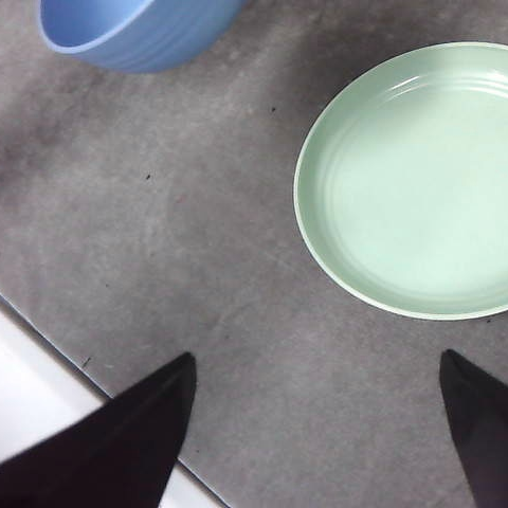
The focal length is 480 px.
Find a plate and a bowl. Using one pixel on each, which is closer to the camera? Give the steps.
Plate: at (457, 180), depth ≈ 32.6 cm
Bowl: at (129, 32), depth ≈ 23.7 cm
Depths: 23.7 < 32.6
Answer: bowl
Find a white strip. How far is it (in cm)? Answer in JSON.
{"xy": [35, 423], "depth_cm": 35.0}
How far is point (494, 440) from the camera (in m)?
0.092
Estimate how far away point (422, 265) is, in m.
0.311
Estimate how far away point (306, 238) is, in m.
0.322
